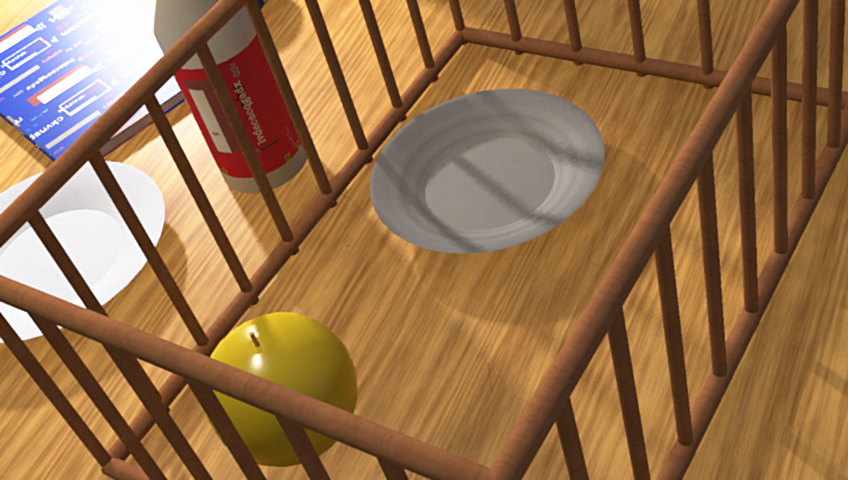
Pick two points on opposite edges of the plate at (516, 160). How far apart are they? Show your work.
Actual size ≈ 15.5 cm
Endpoints: (374, 208), (600, 133)
Size in the image = sqrt((600 - 374)^2 + (208 - 133)^2) = 238 px
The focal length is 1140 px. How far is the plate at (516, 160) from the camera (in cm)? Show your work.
Distance from the camera = focal length * actual size / size in the image = 1140 * 15.5 / 238 = 74.2 cm
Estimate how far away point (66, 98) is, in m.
0.925
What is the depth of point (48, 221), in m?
0.830
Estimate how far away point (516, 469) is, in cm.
38.9
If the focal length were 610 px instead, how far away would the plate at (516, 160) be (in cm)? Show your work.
Distance from the camera = focal length * actual size / size in the image = 610 * 15.5 / 238 = 39.7 cm
